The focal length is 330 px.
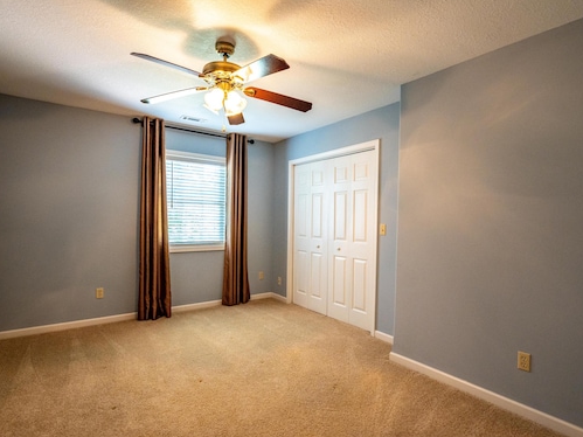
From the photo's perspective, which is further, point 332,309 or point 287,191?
point 287,191

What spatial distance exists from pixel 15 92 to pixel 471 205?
14.5 feet

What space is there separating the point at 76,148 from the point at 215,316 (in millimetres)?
2551

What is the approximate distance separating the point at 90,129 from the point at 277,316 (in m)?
3.16

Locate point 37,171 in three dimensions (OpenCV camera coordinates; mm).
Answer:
(-2711, -501, 3693)

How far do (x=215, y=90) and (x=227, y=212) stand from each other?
105 inches

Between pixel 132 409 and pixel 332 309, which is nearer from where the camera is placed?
pixel 132 409

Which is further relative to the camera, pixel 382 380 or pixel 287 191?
pixel 287 191

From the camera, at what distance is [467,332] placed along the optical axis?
2408 mm

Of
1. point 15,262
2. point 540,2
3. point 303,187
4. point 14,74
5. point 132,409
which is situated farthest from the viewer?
point 303,187

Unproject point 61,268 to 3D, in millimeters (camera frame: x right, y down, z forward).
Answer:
(-2568, 564, 3803)

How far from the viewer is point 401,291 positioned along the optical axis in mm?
2886

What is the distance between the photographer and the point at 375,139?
3.63 meters

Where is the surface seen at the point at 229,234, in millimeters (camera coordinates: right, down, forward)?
(-882, 236, 4815)

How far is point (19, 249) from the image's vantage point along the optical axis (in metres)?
3.60

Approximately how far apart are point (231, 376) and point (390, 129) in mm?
2825

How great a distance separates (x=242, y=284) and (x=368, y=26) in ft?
12.4

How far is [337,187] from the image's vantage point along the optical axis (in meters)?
4.18

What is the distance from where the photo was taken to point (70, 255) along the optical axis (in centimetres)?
386

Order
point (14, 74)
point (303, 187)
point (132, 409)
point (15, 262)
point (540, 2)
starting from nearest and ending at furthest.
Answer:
point (540, 2)
point (132, 409)
point (14, 74)
point (15, 262)
point (303, 187)

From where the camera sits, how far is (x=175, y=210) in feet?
14.9

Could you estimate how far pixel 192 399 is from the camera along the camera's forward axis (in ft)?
7.68

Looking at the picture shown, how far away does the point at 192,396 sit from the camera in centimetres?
237
